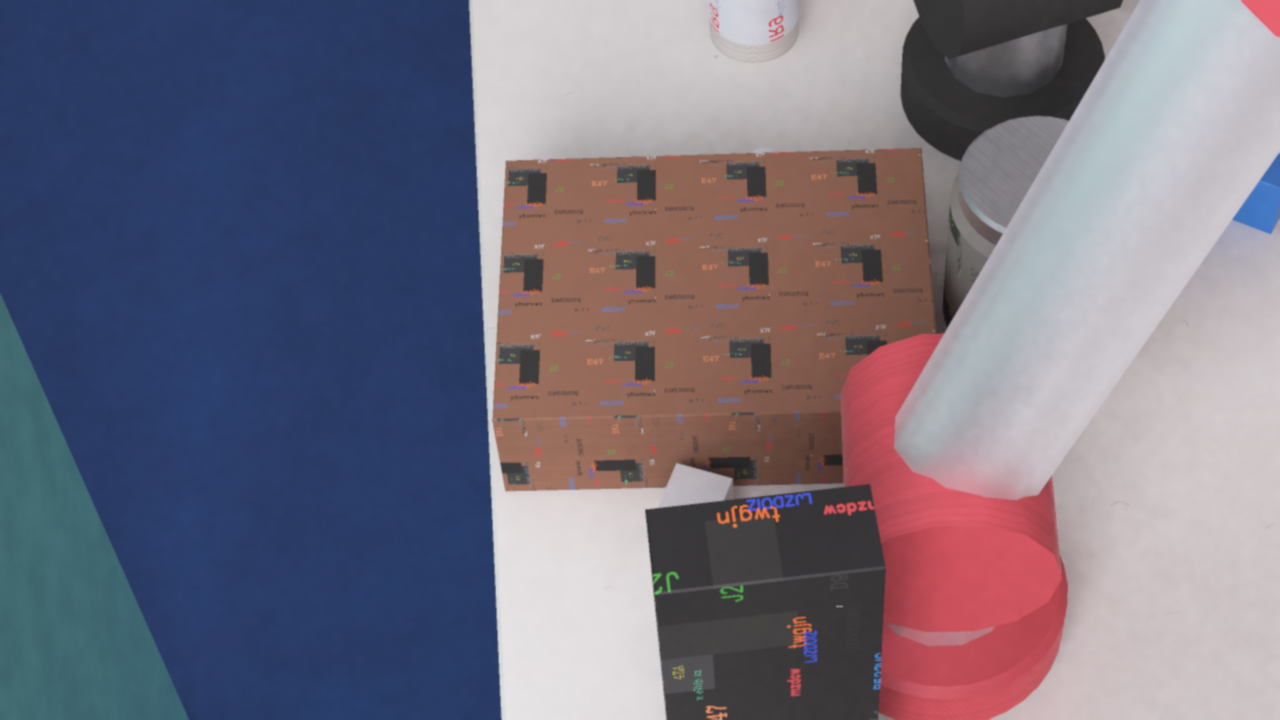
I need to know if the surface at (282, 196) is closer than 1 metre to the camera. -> No
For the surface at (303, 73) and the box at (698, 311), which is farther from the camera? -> The surface at (303, 73)
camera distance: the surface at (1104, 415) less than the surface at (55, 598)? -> Yes
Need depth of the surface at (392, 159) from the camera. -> About 2.56 metres
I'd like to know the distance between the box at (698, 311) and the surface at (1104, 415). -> About 0.21 metres
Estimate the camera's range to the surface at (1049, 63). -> About 1.26 metres
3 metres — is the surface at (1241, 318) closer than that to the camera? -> Yes
